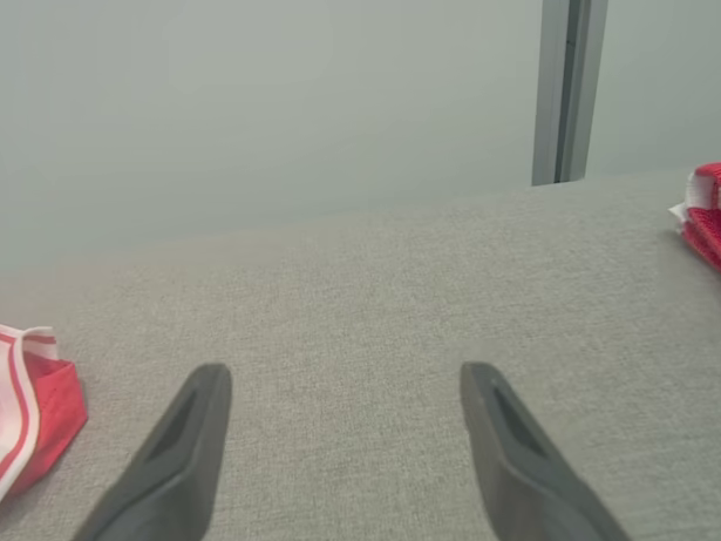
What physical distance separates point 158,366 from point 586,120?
59.8cm

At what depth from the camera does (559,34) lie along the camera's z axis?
0.64 m

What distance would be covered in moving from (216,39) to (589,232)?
0.45 meters

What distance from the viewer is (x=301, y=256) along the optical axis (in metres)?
0.35

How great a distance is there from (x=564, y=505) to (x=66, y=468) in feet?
0.68

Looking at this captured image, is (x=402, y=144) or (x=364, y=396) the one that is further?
(x=402, y=144)

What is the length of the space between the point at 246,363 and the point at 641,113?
61.6 cm

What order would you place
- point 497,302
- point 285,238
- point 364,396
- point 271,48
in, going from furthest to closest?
point 271,48
point 285,238
point 497,302
point 364,396

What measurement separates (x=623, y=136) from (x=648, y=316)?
0.52 meters

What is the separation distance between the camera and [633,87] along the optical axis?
674 mm

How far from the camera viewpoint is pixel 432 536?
6.89 inches

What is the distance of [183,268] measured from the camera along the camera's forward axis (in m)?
0.36

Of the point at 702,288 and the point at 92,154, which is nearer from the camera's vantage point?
the point at 702,288

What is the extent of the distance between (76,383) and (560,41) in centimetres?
59.9

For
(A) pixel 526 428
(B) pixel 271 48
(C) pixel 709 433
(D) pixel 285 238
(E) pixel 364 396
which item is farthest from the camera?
(B) pixel 271 48

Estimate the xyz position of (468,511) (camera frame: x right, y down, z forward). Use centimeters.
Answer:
(3.4, 7.6, 18.1)

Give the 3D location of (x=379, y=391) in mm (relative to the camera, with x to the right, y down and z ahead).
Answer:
(8, 49, 232)

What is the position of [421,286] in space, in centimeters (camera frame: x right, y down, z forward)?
(3.2, 0.9, 30.0)

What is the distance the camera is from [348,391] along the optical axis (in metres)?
0.23

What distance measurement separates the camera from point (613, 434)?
20.0 cm

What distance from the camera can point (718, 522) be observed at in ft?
0.55

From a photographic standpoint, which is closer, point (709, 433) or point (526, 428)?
point (526, 428)

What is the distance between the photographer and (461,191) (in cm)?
71.2
